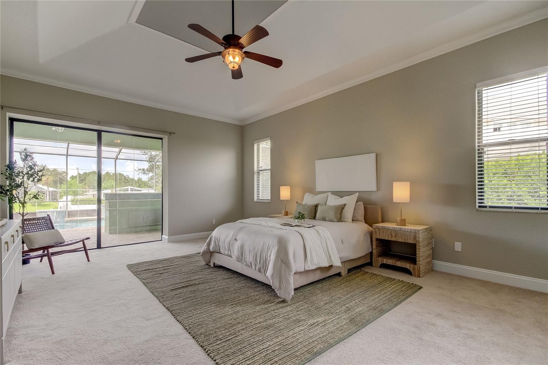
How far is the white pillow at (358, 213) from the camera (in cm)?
406.6
